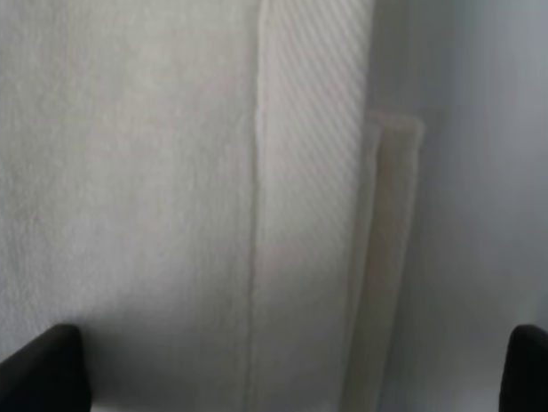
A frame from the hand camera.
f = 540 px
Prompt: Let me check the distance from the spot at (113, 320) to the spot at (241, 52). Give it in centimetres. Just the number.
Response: 6.3

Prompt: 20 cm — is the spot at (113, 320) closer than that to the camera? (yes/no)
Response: yes

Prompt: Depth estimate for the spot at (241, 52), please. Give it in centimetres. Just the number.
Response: 10.4

